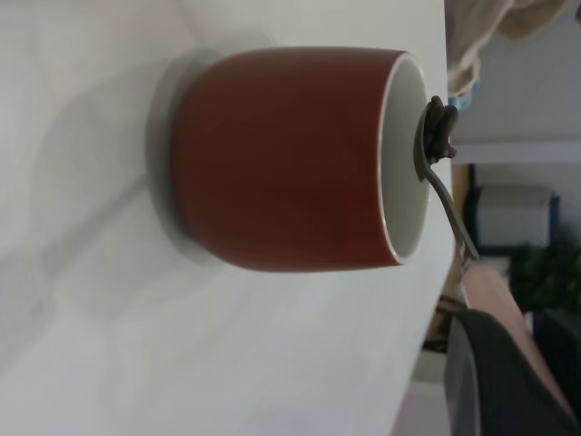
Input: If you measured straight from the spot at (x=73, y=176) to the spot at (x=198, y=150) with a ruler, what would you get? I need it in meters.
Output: 0.047
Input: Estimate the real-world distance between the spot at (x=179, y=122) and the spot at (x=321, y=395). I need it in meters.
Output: 0.242
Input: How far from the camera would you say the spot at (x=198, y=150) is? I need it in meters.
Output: 0.212
